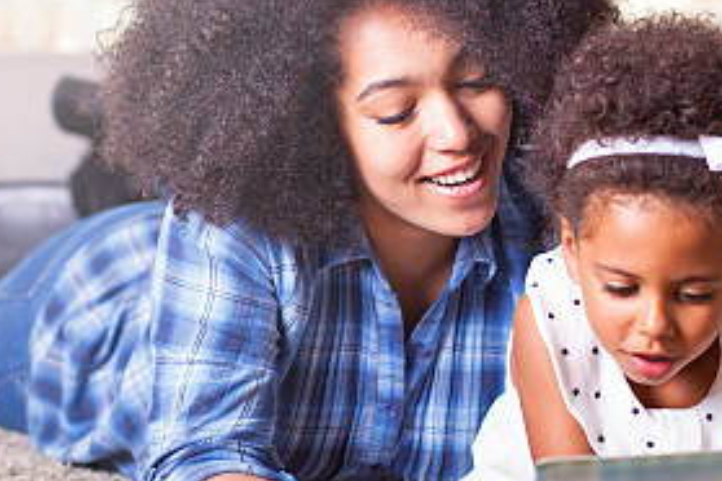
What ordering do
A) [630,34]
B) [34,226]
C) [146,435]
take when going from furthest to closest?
[34,226]
[146,435]
[630,34]

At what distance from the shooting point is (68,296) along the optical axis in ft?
5.90

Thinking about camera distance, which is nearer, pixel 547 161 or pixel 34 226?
pixel 547 161

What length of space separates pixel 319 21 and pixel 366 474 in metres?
0.49

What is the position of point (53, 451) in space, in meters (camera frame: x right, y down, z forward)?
(-0.37, 0.25, 1.77)

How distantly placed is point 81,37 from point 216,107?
256 cm

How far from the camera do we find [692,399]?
126cm

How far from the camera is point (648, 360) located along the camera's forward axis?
46.4 inches

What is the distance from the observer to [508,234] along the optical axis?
4.96 feet

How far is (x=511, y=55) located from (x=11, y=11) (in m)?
2.76

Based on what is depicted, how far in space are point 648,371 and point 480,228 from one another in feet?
0.82

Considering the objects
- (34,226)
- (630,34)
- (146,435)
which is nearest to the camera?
(630,34)

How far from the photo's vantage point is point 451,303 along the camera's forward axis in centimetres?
150

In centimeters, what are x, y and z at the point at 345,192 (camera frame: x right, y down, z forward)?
(-1, -5, 142)

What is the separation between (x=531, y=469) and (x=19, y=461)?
0.75 metres

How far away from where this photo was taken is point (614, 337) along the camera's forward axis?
1.19 meters

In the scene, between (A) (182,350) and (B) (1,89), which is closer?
(A) (182,350)

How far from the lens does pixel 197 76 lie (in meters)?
1.40

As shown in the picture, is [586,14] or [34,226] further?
[34,226]

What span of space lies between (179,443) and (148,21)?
1.38 feet

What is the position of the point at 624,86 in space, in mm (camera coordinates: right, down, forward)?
(217, -127, 1198)

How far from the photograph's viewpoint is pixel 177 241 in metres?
1.43

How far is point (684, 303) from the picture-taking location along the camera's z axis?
3.84 feet
